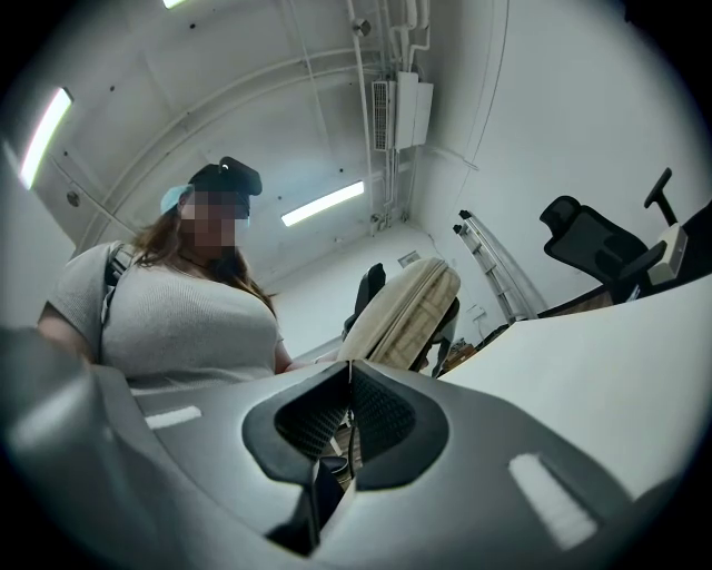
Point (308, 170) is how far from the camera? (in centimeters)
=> 210.6 centimeters.
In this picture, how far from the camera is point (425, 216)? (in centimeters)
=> Roughly 296.7 centimeters from the viewpoint.
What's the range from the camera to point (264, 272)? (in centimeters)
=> Looks like 306.4 centimeters.
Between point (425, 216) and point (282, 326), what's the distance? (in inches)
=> I get 133.7 inches.
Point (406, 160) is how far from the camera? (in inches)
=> Depth: 94.6 inches.
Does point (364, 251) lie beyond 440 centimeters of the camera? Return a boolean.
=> False
